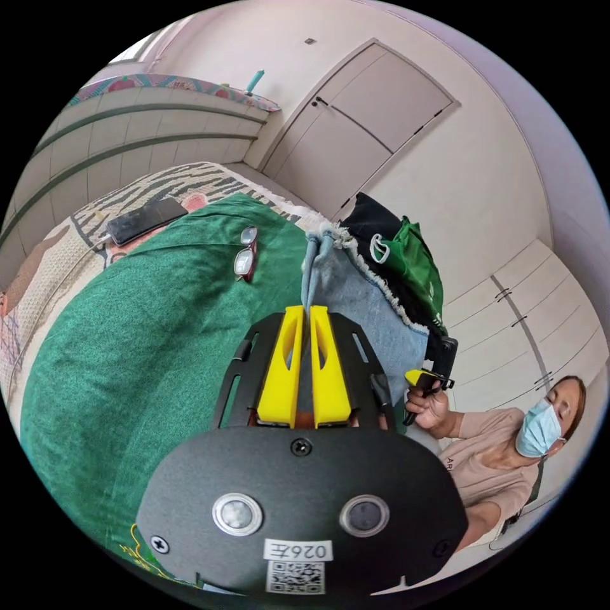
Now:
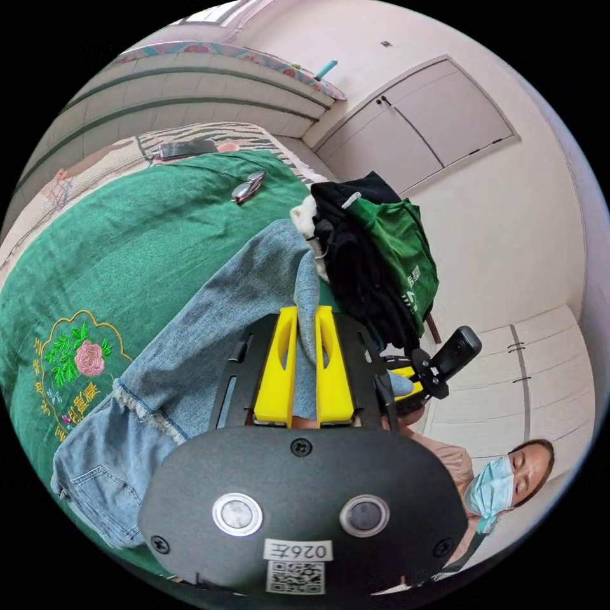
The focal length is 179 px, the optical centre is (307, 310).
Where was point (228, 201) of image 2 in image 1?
[234, 281]
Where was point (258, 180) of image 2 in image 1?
[254, 239]
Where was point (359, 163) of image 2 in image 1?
[309, 172]
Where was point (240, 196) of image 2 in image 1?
[246, 271]
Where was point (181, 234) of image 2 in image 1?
[209, 359]
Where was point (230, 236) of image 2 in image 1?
hidden
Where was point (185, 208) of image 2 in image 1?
[190, 318]
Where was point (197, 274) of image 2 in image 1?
hidden
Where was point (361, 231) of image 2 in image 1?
[399, 282]
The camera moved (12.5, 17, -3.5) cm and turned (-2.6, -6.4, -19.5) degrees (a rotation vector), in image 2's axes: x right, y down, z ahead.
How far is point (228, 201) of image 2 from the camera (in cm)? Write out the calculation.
Same point in image 1: (234, 281)
Lens distortion: too large to triangulate
Depth ≈ 38.5 cm
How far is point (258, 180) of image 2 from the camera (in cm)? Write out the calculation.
Same point in image 1: (254, 239)
Lens distortion: too large to triangulate
Depth ≈ 43.3 cm
